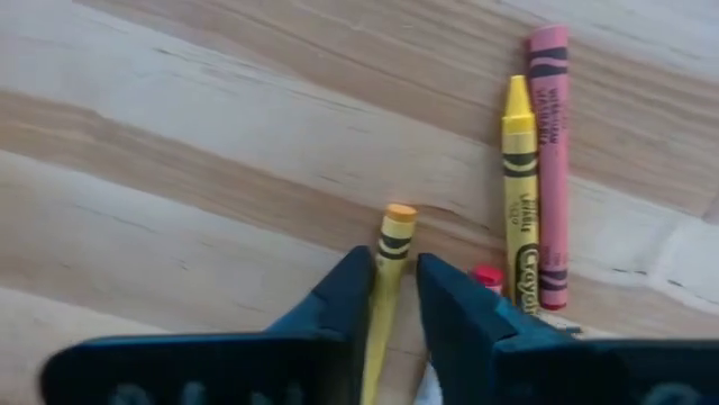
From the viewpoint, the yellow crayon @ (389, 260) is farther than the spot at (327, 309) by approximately 4cm.
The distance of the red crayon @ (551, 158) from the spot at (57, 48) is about 13cm.
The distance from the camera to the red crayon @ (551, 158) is 10cm.
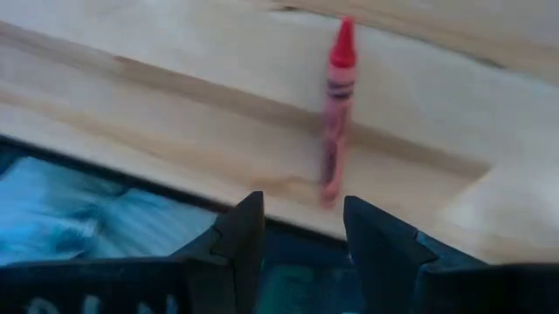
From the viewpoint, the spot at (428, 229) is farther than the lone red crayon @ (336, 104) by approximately 5cm.
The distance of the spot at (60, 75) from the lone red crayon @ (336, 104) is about 12cm.
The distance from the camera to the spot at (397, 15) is 7cm.
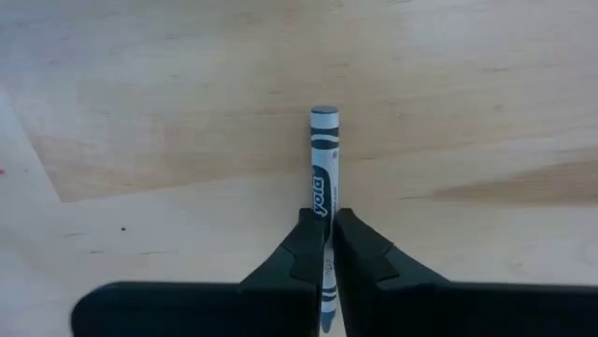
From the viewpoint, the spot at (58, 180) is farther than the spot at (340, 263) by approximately 2cm.
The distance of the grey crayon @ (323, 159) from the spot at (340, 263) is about 3cm.
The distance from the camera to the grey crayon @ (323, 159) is 10cm.
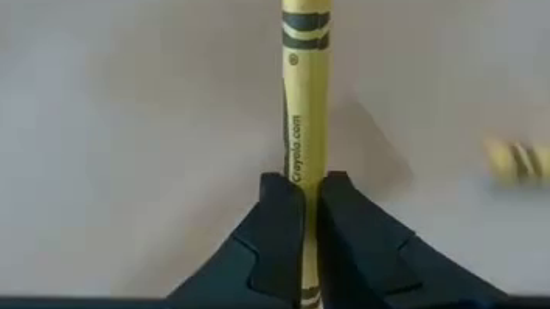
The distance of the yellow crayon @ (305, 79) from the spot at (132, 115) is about 5cm.
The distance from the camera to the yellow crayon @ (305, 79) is 9cm.
